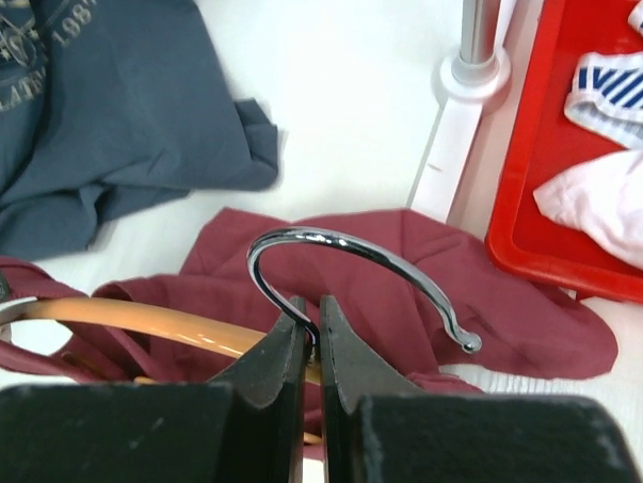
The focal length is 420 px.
- distance from camera to point <239, 85>: 16.1in
- sensor-to-maroon cloth at pixel <453, 262> distance: 10.7in
